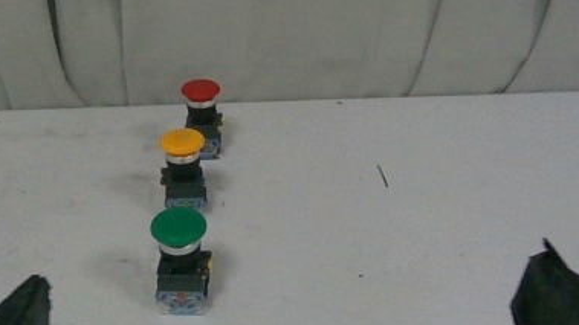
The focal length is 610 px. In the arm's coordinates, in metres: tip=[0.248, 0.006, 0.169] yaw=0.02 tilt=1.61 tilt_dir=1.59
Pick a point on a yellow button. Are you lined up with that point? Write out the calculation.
Yellow button: pixel (179, 142)
Going straight down, the gripper lands: below the picture
Gap right in the picture: about -0.042 m
Gap up in the picture: about 0.368 m
Picture right, in the arm's axes = (cos(yaw), sin(yaw)) = (cos(0.02), sin(0.02)) = (1.000, 0.020)
Picture up, in the arm's axes = (-sin(yaw), cos(yaw)) = (-0.020, 1.000)
Move = gap right * picture right + gap up * picture up = -0.042 * (1.000, 0.020) + 0.368 * (-0.020, 1.000) = (-0.049, 0.367) m
New position = tip + move = (0.248, 0.006) + (-0.049, 0.367) = (0.199, 0.373) m
Length of the move = sqrt((-0.049)^2 + 0.367^2) = 0.370 m
Lined up (within 0.02 m)? 0.370 >= 0.02, so no
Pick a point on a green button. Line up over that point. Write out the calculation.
Green button: pixel (176, 226)
Going straight down, the gripper lands: below the picture
Gap right in the picture: about -0.040 m
Gap up in the picture: about 0.265 m
Picture right, in the arm's axes = (cos(yaw), sin(yaw)) = (cos(0.02), sin(0.02)) = (1.000, 0.020)
Picture up, in the arm's axes = (-sin(yaw), cos(yaw)) = (-0.020, 1.000)
Move = gap right * picture right + gap up * picture up = -0.040 * (1.000, 0.020) + 0.265 * (-0.020, 1.000) = (-0.045, 0.264) m
New position = tip + move = (0.248, 0.006) + (-0.045, 0.264) = (0.203, 0.270) m
Length of the move = sqrt((-0.045)^2 + 0.264^2) = 0.268 m
Lined up to begin with (within 0.02 m)? 0.268 >= 0.02, so no
